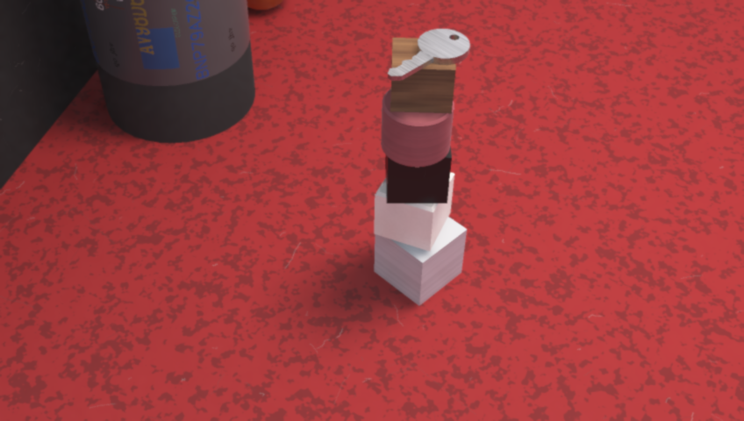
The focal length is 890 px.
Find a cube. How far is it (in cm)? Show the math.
Position in the image: (421, 264)
Endpoints: (378, 274), (463, 254)
Size in pixels = sqrt((463 - 378)^2 + (274 - 254)^2) = 87 px
Actual size: about 4.2 cm
Depth = focal length * actual size / size in pixels = 890 * 4.2 / 87 = 43.0 cm
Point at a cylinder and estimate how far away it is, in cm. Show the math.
Position in the image: (415, 135)
Endpoints: (382, 125), (451, 132)
Size in pixels = sqrt((451 - 382)^2 + (132 - 125)^2) = 69 px
Actual size: about 2.8 cm
Depth = focal length * actual size / size in pixels = 890 * 2.8 / 69 = 36.1 cm
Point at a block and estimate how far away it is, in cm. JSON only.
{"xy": [422, 83], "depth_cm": 34.2}
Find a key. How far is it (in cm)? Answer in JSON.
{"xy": [433, 53], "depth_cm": 33.9}
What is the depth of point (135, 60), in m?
0.464
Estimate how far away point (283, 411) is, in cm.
37.8
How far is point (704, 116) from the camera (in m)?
0.526
